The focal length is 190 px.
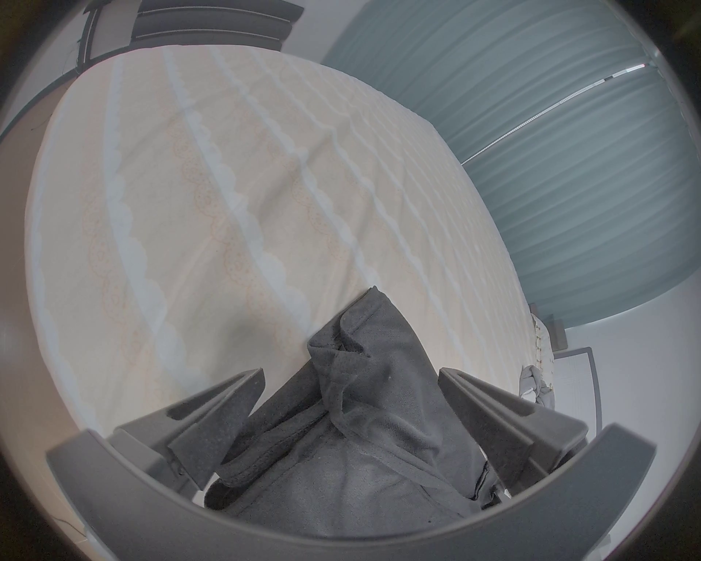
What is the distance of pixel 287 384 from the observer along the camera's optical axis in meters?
0.103

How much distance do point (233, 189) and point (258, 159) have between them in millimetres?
42

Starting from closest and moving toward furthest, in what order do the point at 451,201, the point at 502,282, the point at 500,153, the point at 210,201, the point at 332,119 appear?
the point at 210,201 → the point at 332,119 → the point at 451,201 → the point at 502,282 → the point at 500,153

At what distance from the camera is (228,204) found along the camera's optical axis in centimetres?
11.1

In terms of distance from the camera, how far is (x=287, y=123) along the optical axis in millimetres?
170

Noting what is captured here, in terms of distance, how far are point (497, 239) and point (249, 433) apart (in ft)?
3.466

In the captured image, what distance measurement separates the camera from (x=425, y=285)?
224 mm

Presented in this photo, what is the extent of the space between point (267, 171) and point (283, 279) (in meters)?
0.093

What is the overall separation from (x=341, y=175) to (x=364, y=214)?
2.03 inches

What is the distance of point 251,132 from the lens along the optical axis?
13.8cm

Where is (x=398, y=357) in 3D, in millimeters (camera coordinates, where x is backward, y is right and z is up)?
(-149, 40, -64)

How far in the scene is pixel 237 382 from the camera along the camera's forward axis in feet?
0.223

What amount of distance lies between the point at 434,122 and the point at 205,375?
1652mm

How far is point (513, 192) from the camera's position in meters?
0.957

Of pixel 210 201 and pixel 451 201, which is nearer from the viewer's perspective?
pixel 210 201

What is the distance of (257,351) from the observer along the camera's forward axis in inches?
3.93

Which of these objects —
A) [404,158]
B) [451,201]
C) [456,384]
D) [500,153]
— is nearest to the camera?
[456,384]

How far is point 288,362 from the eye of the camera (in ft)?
0.357

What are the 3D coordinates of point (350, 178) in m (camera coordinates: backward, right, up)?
(-0.201, 0.001, 0.117)

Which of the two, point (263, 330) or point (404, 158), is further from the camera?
point (404, 158)

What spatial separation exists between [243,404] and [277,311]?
0.059 metres

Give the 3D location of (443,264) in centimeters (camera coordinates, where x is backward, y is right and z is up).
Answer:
(-27.3, 14.4, 2.4)

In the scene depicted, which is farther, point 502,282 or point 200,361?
point 502,282
